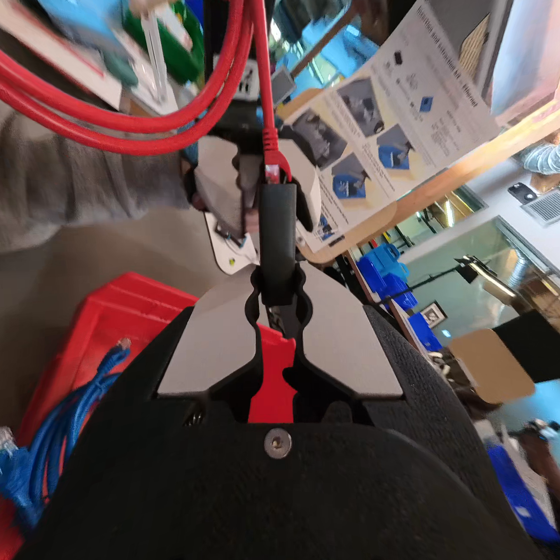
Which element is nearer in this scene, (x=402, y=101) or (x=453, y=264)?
(x=402, y=101)

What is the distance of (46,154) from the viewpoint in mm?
203

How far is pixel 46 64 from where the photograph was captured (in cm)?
41.4

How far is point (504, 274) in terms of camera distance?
11.090 feet

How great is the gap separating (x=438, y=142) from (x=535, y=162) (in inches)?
123.51

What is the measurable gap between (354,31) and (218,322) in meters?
7.41

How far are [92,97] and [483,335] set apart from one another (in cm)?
180.3

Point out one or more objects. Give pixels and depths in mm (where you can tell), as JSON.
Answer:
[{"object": "red cable", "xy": [263, 91]}, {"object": "red bin", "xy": [127, 306], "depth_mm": 261}]

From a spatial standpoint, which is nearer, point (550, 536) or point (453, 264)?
point (550, 536)

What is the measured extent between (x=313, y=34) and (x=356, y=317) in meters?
6.88

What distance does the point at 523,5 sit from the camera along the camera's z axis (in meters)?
1.63

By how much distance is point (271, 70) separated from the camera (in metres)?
3.75

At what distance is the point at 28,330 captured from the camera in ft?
0.75

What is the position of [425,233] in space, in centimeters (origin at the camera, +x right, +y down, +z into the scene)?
(287.4, -92.1, 462.5)

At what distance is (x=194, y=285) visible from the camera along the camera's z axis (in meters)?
0.43

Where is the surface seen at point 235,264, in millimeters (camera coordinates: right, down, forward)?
(-107, -37, 570)

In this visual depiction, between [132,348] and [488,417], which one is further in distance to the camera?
[488,417]

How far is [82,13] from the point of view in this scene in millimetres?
454
